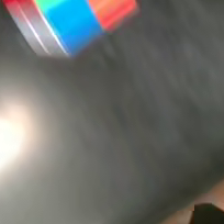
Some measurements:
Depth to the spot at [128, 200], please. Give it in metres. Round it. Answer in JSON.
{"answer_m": 0.29}

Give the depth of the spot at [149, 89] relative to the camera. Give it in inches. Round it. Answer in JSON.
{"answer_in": 11}

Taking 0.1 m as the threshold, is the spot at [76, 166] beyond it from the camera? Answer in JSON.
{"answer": true}

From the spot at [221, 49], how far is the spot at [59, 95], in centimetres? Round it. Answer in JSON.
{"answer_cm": 14}

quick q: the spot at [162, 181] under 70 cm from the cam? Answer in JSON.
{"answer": true}

